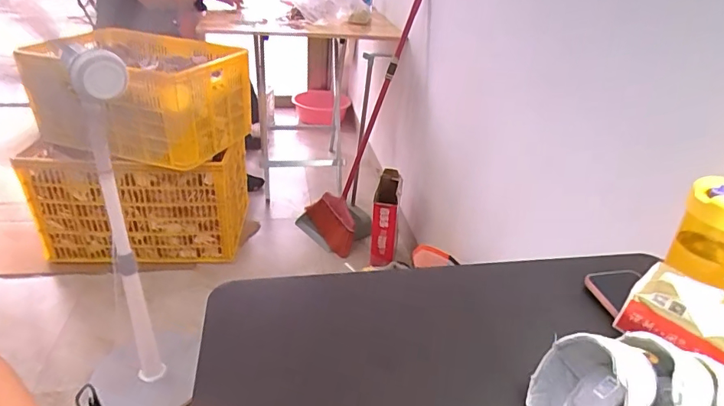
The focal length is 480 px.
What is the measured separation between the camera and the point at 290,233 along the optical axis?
7.008ft

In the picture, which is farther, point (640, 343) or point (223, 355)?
point (223, 355)

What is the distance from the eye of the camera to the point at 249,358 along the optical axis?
1.568 feet

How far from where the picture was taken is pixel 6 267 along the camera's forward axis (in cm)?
182.7

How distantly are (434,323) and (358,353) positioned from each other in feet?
0.288

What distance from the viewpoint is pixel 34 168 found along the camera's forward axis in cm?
151.5

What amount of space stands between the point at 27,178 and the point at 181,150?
517 mm

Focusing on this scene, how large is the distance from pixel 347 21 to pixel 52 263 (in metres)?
1.566

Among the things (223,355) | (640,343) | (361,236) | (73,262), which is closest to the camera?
(640,343)

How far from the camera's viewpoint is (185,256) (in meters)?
1.768

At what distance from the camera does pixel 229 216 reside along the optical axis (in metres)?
1.819

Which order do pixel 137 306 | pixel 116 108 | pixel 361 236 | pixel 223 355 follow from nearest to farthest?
pixel 223 355
pixel 137 306
pixel 116 108
pixel 361 236

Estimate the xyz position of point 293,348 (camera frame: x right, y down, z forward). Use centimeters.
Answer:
(-6.9, 14.7, 48.9)

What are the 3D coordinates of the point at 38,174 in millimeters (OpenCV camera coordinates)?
(-1008, -89, 1531)

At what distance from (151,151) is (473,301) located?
1.274 m

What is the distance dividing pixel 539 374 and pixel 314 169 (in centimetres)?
206.5

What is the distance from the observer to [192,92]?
1.434 meters

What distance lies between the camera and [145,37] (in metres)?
1.719

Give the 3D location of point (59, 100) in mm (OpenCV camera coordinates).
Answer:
(-943, -320, 1524)

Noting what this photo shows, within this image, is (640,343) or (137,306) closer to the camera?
(640,343)

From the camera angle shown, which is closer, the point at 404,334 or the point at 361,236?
the point at 404,334

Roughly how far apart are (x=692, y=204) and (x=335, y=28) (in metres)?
1.976

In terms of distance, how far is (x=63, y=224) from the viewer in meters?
1.624
